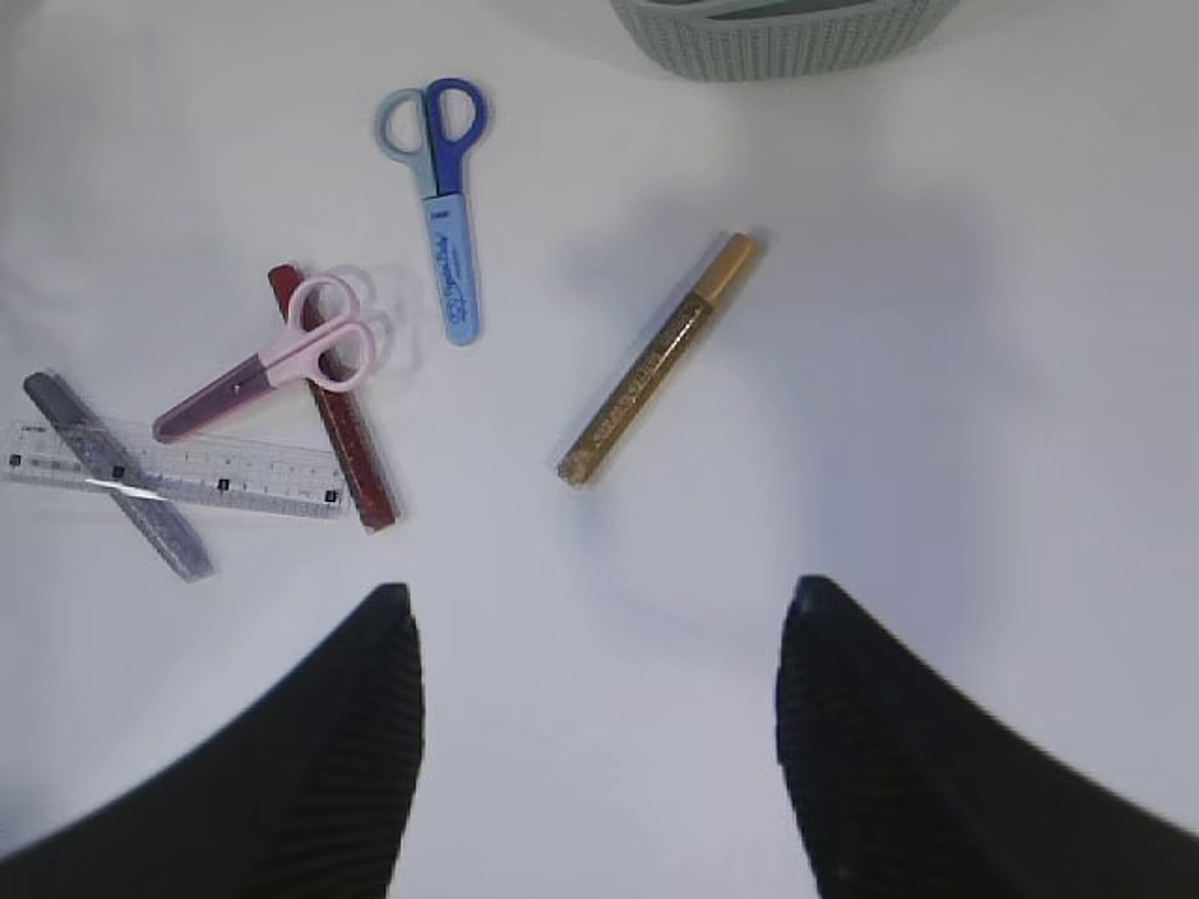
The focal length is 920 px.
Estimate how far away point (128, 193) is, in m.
0.456
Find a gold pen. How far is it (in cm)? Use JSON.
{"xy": [671, 341], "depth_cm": 39.2}
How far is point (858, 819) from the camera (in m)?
0.090
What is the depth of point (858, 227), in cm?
39.3
